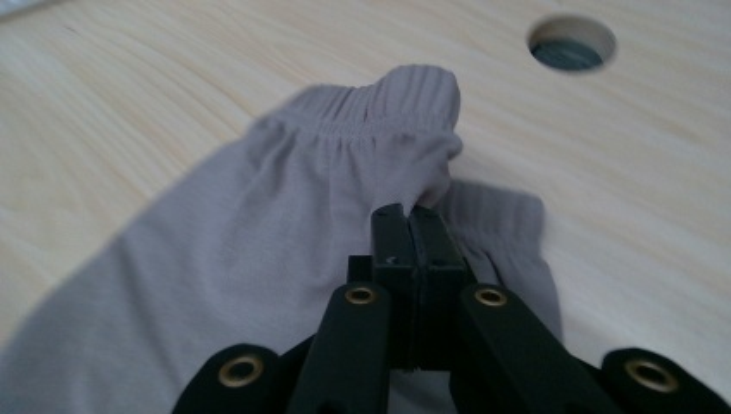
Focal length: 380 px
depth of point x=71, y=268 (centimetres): 20
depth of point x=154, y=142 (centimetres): 23
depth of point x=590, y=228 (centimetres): 17
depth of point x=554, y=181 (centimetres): 19
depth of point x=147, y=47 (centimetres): 27
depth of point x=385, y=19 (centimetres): 25
